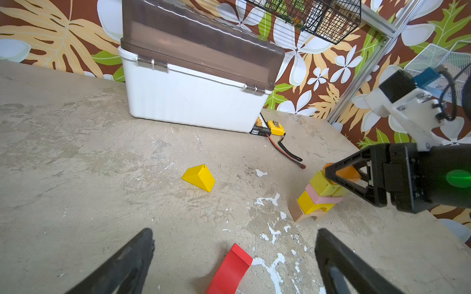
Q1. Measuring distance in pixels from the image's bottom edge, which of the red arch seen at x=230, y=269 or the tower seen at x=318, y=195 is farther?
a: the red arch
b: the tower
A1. b

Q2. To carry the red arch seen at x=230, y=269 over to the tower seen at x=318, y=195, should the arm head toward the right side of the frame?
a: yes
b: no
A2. a

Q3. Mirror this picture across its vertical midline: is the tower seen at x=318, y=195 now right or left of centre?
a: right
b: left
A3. b

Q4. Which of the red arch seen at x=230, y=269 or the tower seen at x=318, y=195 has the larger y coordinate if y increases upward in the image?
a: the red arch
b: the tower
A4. b

